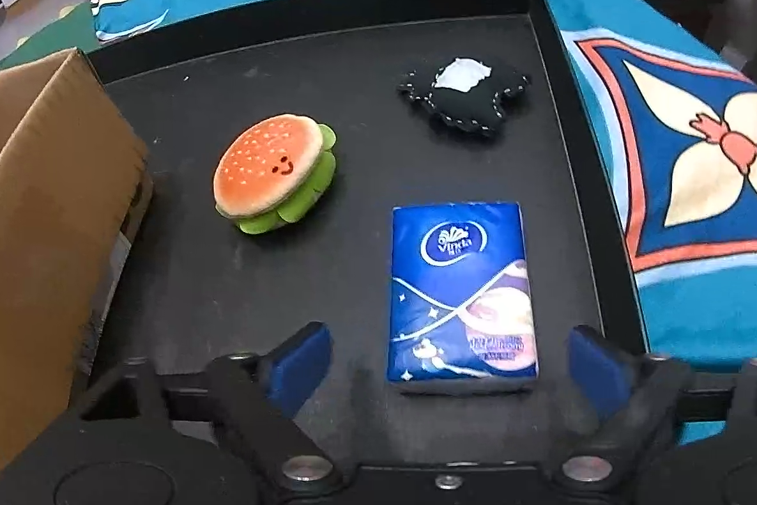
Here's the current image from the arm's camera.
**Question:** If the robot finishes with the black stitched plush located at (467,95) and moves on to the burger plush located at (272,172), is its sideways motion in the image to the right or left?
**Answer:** left

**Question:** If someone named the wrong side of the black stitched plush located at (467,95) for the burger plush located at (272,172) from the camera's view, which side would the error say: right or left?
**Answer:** right

